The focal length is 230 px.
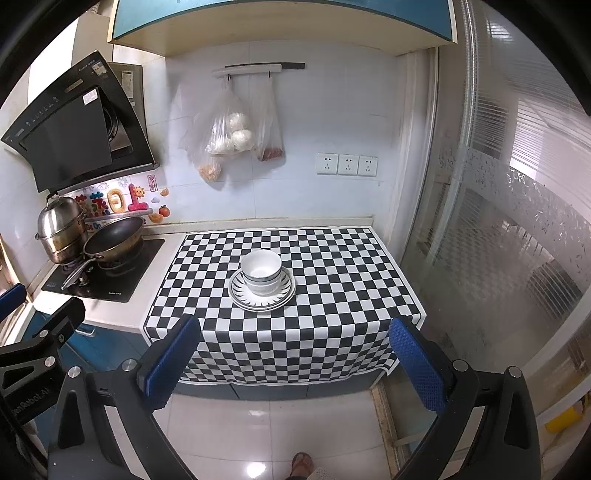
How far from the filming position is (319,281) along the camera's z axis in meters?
0.725

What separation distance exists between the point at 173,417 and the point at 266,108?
1.495m

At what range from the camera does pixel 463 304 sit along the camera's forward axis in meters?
0.559

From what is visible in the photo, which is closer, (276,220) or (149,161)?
(149,161)

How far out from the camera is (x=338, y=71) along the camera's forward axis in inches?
24.86

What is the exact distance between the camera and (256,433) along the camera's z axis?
32.71 inches

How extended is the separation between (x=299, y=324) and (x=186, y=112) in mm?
827

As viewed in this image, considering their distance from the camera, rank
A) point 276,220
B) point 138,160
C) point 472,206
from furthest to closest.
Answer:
point 276,220, point 138,160, point 472,206

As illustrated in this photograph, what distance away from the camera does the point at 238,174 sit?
0.856m

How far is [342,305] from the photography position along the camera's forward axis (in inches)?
25.33

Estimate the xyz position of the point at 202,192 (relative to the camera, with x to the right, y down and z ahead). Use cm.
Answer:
(-39.8, -21.9, 89.1)

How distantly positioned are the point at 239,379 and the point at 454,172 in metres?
0.982

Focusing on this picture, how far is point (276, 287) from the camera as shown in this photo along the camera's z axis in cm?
62.6

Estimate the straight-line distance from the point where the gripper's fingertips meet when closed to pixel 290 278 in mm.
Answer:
563

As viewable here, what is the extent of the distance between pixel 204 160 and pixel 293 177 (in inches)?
14.01

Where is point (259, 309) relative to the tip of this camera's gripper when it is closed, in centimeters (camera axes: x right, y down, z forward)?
(-10.4, 14.0, 47.1)

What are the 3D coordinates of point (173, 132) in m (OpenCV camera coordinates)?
(-0.481, -0.436, 0.723)

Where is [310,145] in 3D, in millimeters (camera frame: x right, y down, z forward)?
(50, -372, 803)

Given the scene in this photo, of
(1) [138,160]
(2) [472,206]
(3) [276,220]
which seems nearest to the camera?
(2) [472,206]

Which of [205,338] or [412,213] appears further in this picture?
[412,213]

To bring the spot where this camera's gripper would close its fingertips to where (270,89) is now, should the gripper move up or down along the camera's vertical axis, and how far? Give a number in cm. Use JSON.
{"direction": "up", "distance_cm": 55.9}

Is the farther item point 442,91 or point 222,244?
point 222,244

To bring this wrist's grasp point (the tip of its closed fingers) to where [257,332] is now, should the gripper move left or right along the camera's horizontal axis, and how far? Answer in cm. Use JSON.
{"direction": "left", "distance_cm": 10.5}

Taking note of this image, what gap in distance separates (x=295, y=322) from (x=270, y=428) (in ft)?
2.478

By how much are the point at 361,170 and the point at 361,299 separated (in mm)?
515

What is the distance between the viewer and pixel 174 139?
74.0 centimetres

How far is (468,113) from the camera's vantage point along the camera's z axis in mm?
445
